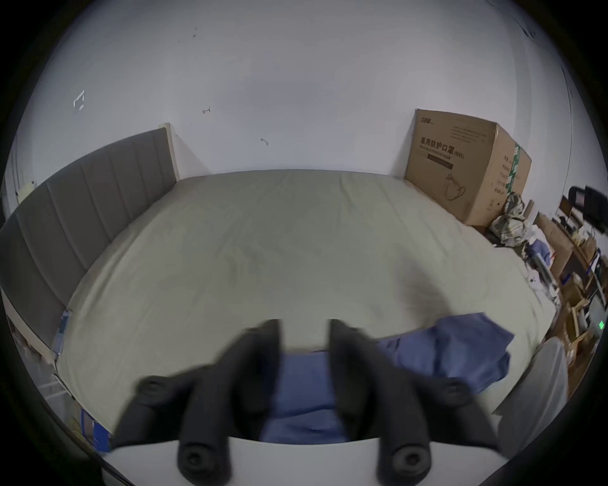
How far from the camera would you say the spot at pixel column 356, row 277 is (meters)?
0.358 m
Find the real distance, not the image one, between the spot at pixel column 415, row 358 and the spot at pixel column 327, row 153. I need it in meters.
1.034 m
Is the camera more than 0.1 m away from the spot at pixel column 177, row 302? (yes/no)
Yes
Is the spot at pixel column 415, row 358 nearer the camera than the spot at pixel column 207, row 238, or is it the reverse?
The spot at pixel column 415, row 358
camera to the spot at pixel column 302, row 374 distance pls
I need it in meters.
0.205 m
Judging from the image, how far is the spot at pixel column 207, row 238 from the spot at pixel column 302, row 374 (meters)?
0.405 m
